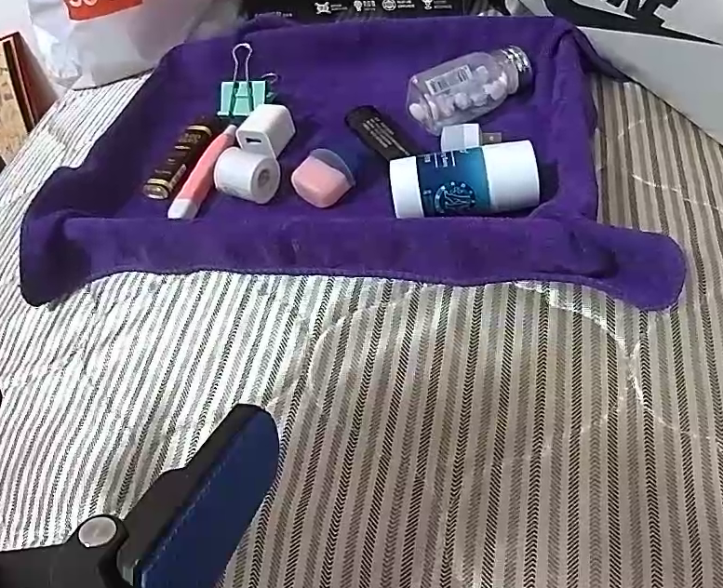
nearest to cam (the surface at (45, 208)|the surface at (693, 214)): The surface at (693, 214)
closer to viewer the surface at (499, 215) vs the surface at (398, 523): The surface at (398, 523)
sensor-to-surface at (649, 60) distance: 11.9 inches
